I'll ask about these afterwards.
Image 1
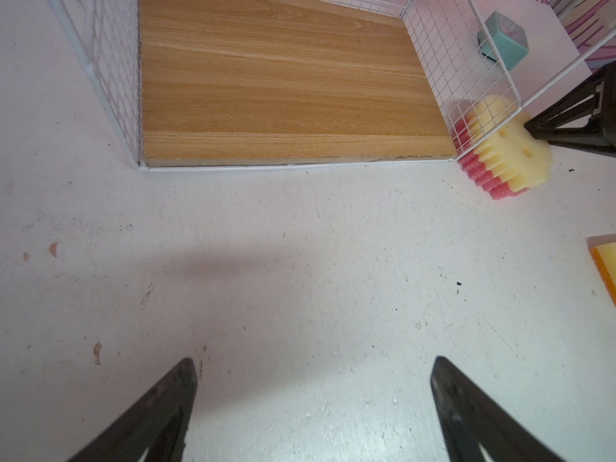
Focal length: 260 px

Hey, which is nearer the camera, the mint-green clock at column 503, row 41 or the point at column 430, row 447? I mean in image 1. The point at column 430, row 447
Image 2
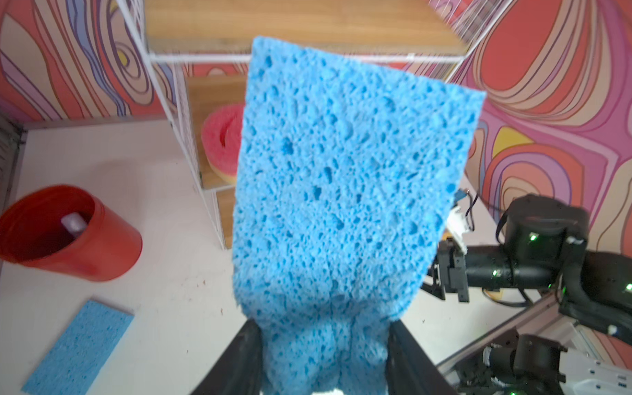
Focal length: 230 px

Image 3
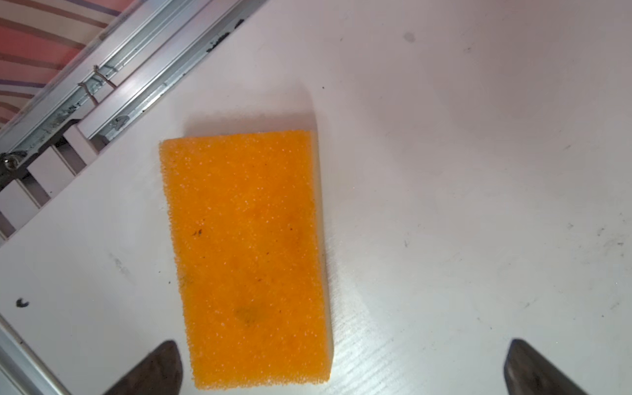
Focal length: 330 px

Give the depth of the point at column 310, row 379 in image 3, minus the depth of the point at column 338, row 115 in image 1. -2.8 inches
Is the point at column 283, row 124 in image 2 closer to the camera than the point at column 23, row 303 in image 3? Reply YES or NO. YES
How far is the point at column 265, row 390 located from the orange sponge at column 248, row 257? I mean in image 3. 3.3 inches
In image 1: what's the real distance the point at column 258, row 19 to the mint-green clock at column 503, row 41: 13.9 inches
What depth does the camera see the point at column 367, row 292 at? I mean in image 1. 8.1 inches
